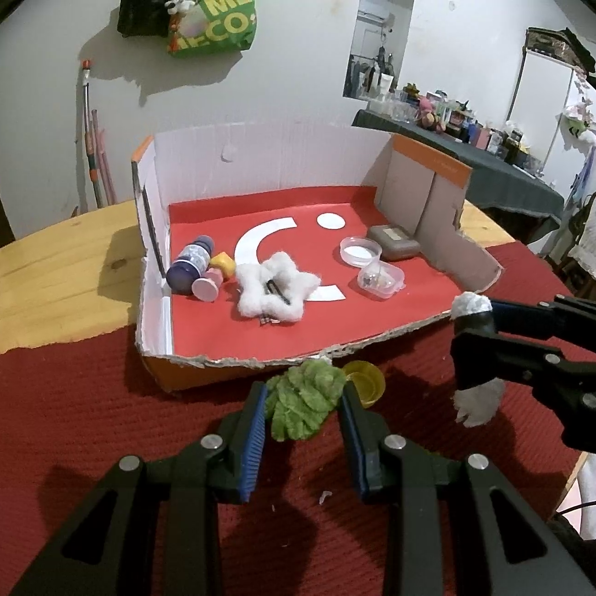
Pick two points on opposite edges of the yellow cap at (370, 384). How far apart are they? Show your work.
True size ≈ 2.9 cm
Edge pixels: (355, 360), (379, 399)
Size in the image = √((379 − 355)² + (399 − 360)²) = 46 px
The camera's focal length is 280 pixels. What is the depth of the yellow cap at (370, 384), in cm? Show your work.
Depth = focal length × true size ÷ size in the image = 280 × 2.9 ÷ 46 = 17.7 cm
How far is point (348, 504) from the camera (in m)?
0.13
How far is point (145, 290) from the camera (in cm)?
15.1
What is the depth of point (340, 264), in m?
0.26
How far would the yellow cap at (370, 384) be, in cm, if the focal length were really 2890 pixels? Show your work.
Depth = focal length × true size ÷ size in the image = 2890 × 2.9 ÷ 46 = 182.2 cm
